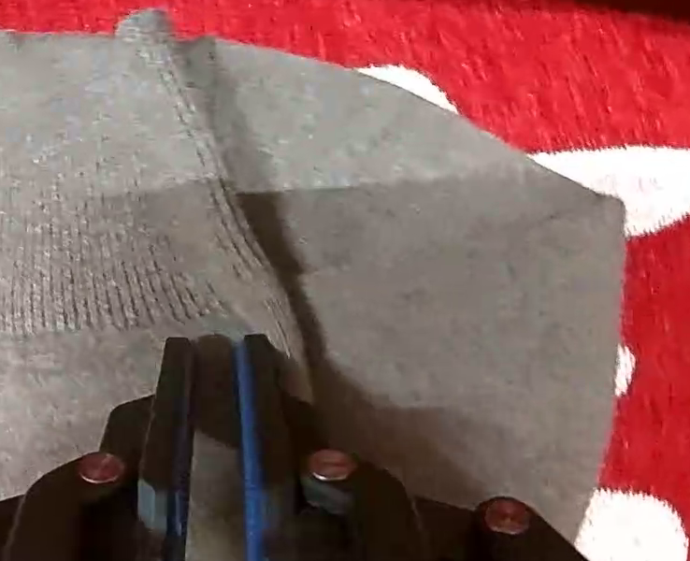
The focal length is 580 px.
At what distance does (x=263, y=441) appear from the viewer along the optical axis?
0.09m

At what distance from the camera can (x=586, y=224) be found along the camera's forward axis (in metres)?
0.15

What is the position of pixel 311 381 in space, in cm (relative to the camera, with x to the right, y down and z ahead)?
(-0.8, 2.5, 14.5)

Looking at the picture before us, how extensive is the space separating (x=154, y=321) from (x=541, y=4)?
0.471 feet

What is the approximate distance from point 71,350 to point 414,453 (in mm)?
95

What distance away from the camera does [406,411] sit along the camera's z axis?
14.8 centimetres

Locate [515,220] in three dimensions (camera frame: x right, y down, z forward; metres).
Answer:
(0.047, -0.015, 0.153)

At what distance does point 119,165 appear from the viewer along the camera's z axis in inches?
5.79

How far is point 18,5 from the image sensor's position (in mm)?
156

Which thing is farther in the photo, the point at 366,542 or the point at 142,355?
the point at 142,355

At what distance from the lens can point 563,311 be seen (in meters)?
0.15

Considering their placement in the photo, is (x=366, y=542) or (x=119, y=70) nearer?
(x=366, y=542)

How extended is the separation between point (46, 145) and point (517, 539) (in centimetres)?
15.3

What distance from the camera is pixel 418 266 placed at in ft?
0.49

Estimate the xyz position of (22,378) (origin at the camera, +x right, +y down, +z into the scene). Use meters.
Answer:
(-0.087, 0.030, 0.141)

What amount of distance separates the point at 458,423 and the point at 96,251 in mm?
107

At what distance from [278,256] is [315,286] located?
0.01 m

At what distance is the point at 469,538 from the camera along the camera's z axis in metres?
0.08

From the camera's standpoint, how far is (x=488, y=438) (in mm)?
147

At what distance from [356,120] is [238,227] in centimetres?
4.3

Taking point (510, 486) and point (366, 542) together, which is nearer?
point (366, 542)
